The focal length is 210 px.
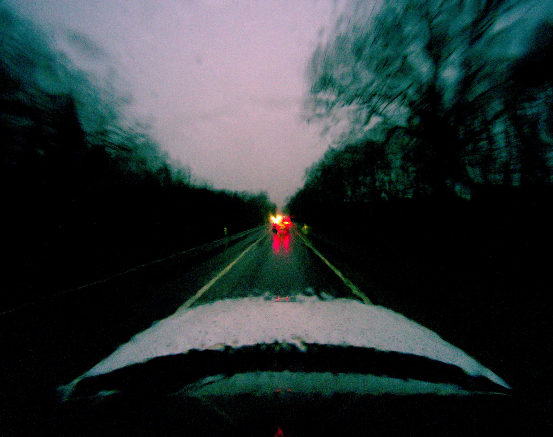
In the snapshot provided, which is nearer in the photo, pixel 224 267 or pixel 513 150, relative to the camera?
pixel 224 267

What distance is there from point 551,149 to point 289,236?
1862cm

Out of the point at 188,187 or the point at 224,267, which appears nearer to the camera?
the point at 224,267

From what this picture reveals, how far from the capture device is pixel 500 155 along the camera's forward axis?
11873 mm

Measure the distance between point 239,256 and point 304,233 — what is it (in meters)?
13.2

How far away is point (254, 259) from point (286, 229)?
15.0m

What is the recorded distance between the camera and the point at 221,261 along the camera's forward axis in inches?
296

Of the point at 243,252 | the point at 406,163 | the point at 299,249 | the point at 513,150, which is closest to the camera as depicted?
the point at 243,252

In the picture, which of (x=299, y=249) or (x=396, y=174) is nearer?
(x=299, y=249)

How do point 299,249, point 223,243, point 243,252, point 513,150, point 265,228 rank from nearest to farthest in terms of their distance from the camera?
point 243,252 < point 299,249 < point 513,150 < point 223,243 < point 265,228

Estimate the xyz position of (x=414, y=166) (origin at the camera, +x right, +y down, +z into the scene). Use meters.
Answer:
(10.91, -4.09, 16.86)

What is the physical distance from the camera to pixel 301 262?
7.23 m

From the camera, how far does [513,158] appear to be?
10.4 metres

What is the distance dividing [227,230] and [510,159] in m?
20.6

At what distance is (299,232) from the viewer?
69.3 ft

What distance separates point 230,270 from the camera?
21.6 ft

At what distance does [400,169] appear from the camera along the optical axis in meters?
15.9

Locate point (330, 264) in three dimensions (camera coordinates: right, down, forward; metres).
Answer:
(1.65, 1.55, 6.85)

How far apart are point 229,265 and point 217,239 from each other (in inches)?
469

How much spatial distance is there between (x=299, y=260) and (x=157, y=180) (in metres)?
24.8

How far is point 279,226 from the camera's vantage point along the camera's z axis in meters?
22.8

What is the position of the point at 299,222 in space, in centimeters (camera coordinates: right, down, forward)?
(200, 57, 2118)

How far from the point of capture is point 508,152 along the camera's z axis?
10959 millimetres
